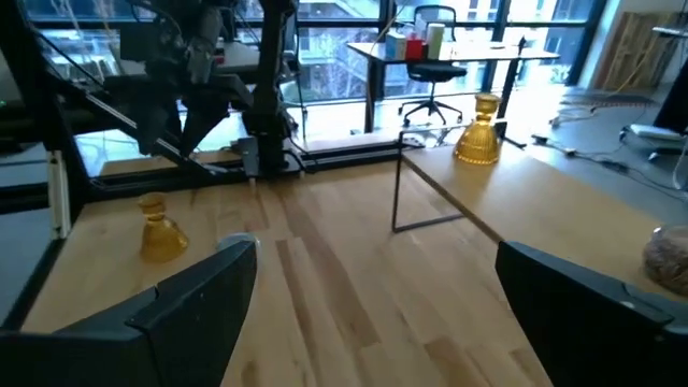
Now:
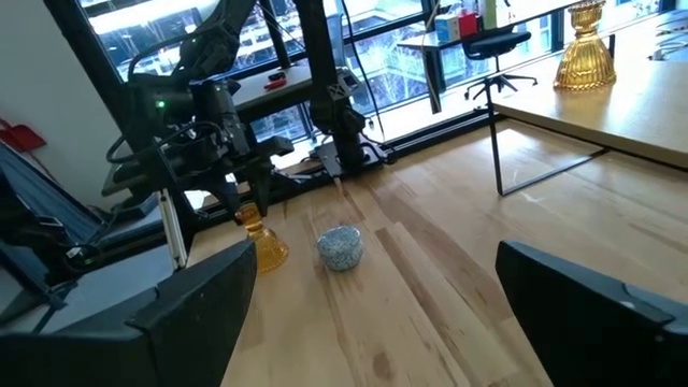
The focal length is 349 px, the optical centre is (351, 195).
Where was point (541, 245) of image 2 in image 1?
[412, 286]
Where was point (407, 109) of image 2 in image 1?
[344, 108]
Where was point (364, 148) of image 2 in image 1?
[286, 155]
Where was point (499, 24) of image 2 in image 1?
[441, 57]
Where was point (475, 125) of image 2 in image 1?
[389, 157]
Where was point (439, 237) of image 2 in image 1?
[331, 260]
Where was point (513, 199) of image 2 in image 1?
[402, 237]
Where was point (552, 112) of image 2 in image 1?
[443, 178]
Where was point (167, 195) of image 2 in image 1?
[59, 158]
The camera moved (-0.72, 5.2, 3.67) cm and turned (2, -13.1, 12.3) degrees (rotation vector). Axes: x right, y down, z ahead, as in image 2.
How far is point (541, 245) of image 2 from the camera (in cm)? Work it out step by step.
Same point in image 1: (412, 286)
Lens distortion: small
With the camera's turn undone = (412, 286) rotated by (-2, 13.1, -12.3) degrees = (521, 281)
Disparity in y = 281 − 245 = 36 px
Pixels from centre = 281 − 195 = 86 px
Depth = (focal length × move down − pixels from centre × move ahead) / disparity = (349 × 5.2 − 86 × 3.67) / 36 = (1814.8 − 315.62) / 36 = 1499.18 / 36 = 41.6 cm
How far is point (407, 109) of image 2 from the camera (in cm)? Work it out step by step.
Same point in image 1: (344, 108)
Lens distortion: small
With the camera's turn undone = (344, 108) rotated by (-2, 13.1, -12.3) degrees = (407, 114)
Disparity in y = 114 − 109 = 5 px, too small to triangulate
Estimated depth ≈ 352.9 cm
